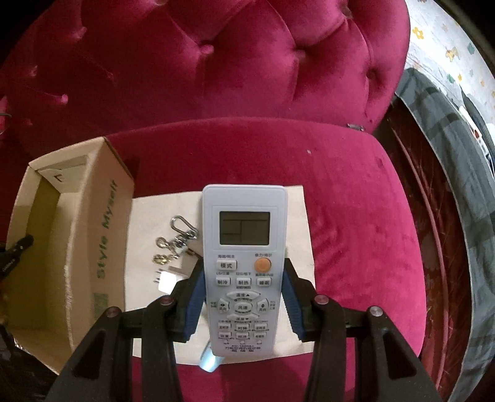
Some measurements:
Does the left half of the photo contain more or less of the cardboard box at (85, 254) than the right half?
Answer:
more
To get the remote at (244, 219) sharp after focusing on the keychain at (178, 245), would the focus have to move closer in?
Answer:
yes
Which way must the camera pan, right or left, for the cardboard box at (85, 254) to leave the frame without ever passing the middle?
Answer:
right
